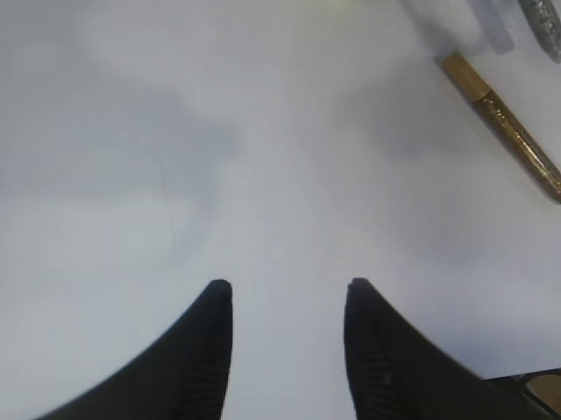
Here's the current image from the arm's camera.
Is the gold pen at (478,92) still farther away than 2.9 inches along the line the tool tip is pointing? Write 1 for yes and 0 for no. 1
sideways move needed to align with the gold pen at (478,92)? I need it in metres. Right 0.113 metres.
